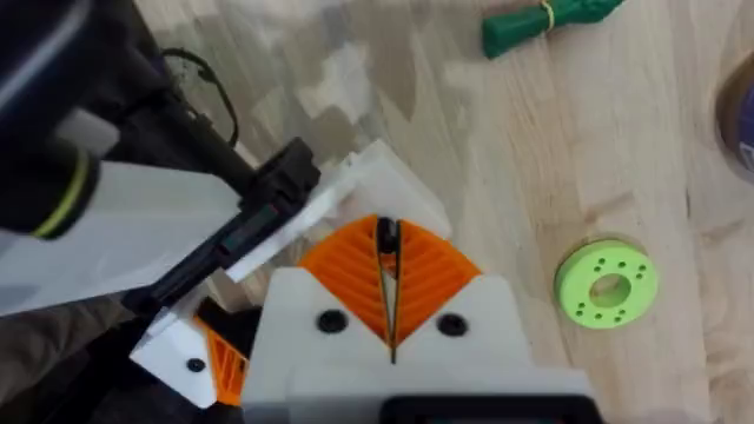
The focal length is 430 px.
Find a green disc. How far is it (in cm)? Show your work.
Position in the image: (606, 278)
Edge pixels: (558, 300), (654, 268)
Span in the image = √((654 - 558)² + (300 - 268)²) = 101 px
Real span ≈ 8.8 cm
Depth = focal length · real span / span in the image = 430 · 8.8 / 101 = 37.5 cm
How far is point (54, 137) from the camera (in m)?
0.086
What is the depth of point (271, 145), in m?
0.366
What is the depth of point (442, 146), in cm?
36.5
